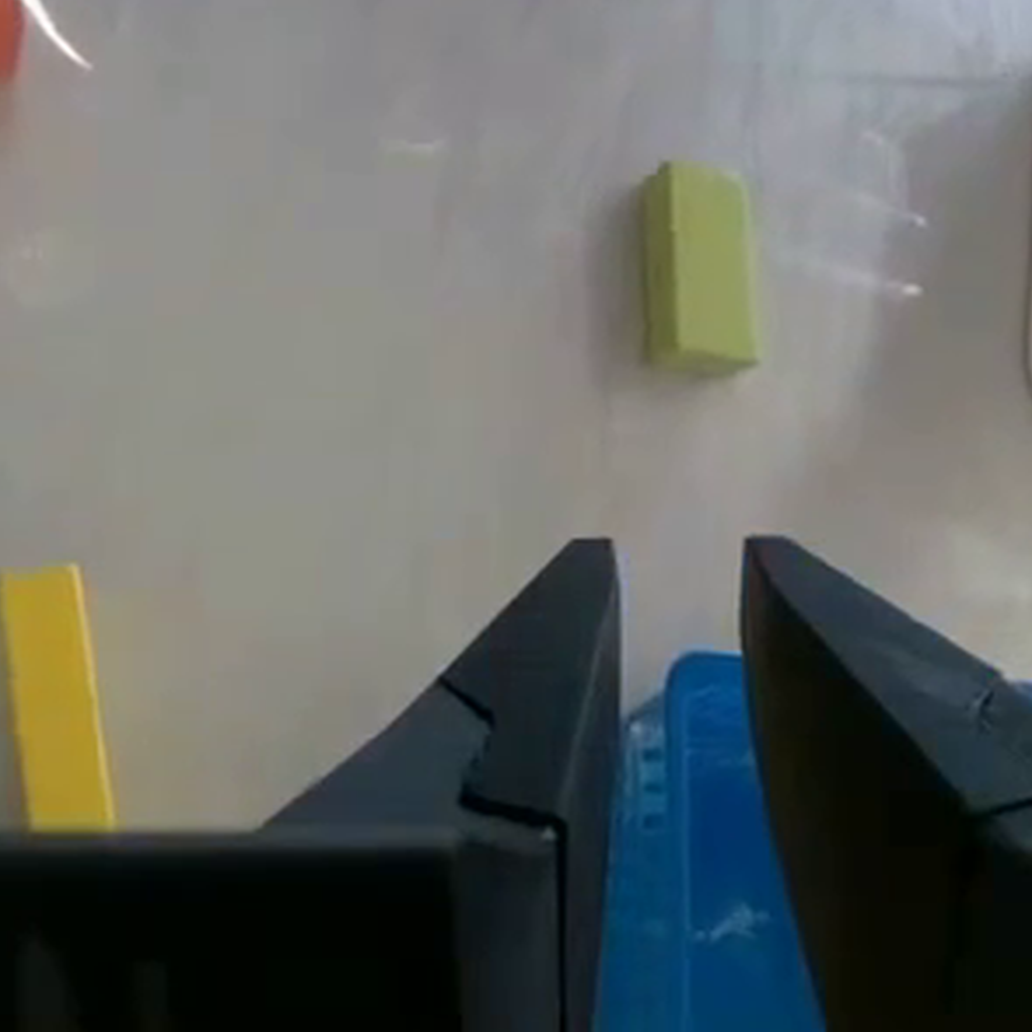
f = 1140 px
(1) Guess how far the green block is from the lens. (in centimeters) Leave out the unit.
Solution: 33
(2) What is the longest dimension of the green block (centimeters)? Leave out the unit.
Solution: 6
(3) Determine the physical width of the green block. (in centimeters) Leave out the unit.
Solution: 3
